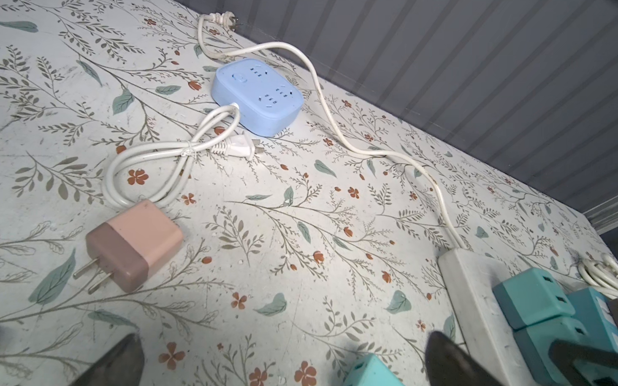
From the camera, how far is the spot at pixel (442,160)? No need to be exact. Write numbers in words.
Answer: Five hundred twenty-five millimetres
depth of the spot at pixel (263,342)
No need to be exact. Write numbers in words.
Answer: Two hundred five millimetres
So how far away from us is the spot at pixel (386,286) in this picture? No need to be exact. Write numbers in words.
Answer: Two hundred ninety-one millimetres
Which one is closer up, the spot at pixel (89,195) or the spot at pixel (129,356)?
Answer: The spot at pixel (129,356)
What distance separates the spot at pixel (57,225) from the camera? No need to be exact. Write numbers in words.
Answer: One hundred eighty-one millimetres
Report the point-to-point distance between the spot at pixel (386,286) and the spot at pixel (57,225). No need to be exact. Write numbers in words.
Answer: Two hundred seventy-nine millimetres
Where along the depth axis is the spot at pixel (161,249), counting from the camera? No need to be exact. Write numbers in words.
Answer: One hundred eighty-two millimetres
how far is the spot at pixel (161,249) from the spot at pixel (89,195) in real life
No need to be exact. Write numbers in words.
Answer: Eighty millimetres
